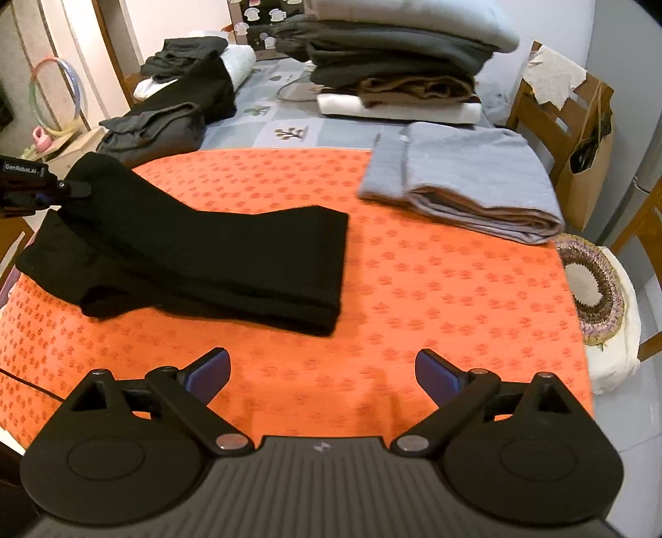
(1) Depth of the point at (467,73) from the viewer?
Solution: 35 cm
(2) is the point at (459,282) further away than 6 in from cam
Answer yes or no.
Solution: yes
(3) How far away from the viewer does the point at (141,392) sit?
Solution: 8 cm
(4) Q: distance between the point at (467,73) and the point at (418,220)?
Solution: 27 cm
